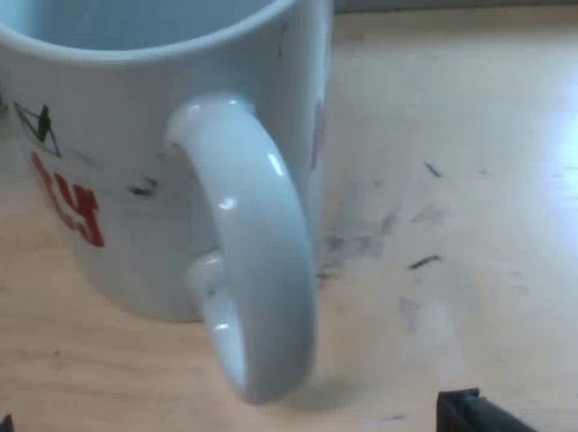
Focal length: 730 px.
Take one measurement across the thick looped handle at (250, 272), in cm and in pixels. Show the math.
Physical span ≈ 6.5 cm
Opposite edges: (226, 96), (269, 401)
Apparent span = √((269 - 226)² + (401 - 96)²) = 308 px
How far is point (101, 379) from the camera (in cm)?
20.7
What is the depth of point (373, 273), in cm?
22.1
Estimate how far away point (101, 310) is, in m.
0.221
